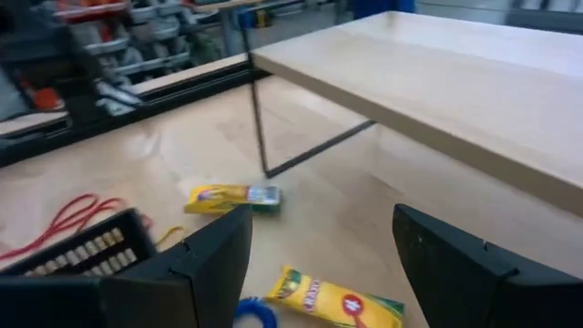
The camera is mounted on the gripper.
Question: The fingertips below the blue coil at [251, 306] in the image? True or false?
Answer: False.

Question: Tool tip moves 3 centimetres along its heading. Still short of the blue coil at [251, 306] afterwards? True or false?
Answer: true

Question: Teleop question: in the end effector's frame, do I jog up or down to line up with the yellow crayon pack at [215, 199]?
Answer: It's down in the gripper's frame.

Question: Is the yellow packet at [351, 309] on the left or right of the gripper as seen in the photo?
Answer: The answer is right.

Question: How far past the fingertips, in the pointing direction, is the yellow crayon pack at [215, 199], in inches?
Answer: Roughly 6.7 inches.

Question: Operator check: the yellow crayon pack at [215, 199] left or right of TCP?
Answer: I'm going with left.

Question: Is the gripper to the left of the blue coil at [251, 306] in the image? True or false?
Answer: false

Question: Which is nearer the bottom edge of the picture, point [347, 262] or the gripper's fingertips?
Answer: Point [347, 262] is closer to the bottom edge than the gripper's fingertips.

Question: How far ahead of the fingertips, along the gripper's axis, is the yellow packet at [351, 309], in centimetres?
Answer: It's 5.7 centimetres.

